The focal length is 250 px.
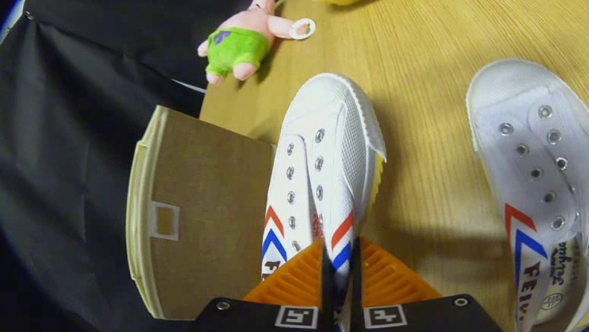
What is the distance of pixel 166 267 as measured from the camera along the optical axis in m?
0.213

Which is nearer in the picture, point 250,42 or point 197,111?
point 250,42

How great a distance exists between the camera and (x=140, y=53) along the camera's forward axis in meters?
0.866

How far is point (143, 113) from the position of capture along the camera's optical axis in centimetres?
92.2

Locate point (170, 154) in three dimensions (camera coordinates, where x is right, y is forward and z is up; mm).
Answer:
(-135, 250, 10)

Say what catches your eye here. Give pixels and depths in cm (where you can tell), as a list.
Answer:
- storage box (194,211): 25.6 cm
- held shoe (324,173)

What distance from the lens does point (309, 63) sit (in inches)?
14.22

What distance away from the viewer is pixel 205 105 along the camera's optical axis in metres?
0.694

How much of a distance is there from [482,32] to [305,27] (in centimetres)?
30.6

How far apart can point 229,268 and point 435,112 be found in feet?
0.964

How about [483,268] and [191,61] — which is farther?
[191,61]

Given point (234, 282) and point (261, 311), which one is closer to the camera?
point (261, 311)

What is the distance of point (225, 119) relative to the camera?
558mm

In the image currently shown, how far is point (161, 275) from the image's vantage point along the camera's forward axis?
0.206 meters

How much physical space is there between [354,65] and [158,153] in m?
0.265

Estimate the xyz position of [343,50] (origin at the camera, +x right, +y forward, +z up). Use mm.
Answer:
(63, 310, 183)

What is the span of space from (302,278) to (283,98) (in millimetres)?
350

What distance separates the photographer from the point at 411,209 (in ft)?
0.699
